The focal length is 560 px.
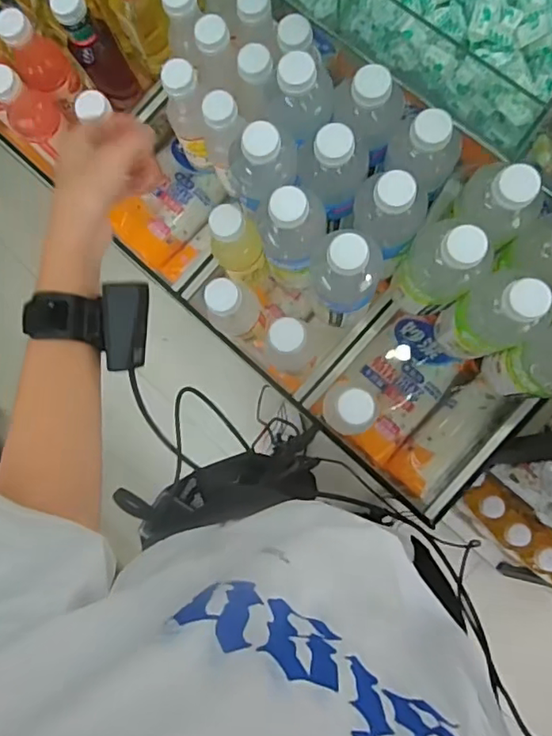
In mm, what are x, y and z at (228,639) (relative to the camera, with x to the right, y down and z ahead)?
(-24, 134, 281)

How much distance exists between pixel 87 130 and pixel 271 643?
1.391 feet

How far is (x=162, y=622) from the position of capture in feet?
0.900

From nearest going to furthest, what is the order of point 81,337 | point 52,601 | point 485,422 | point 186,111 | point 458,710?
point 52,601 < point 458,710 < point 81,337 < point 186,111 < point 485,422

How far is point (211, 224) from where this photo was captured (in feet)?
2.009

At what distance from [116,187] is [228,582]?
31.5cm

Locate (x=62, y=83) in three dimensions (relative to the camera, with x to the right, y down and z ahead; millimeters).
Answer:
(-298, -396, 746)

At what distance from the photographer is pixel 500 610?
1443 mm

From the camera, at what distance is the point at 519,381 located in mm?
647

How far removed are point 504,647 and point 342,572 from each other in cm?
123.8

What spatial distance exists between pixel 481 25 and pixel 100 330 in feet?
1.556

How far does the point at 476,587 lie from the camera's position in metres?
1.481

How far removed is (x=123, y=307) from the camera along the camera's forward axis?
424 mm

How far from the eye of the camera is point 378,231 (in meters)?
0.617

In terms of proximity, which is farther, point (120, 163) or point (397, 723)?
point (120, 163)

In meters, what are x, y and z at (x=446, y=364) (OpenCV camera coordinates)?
(0.250, -0.007, 0.846)

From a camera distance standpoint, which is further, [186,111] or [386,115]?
[186,111]

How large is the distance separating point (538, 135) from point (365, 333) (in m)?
0.318

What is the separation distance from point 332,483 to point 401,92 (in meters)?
0.812

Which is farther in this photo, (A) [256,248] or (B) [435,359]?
(B) [435,359]

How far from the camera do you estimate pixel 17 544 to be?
30.2 cm

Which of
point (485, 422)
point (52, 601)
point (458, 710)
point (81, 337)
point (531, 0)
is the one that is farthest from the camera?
point (485, 422)

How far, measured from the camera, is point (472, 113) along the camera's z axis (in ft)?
1.916
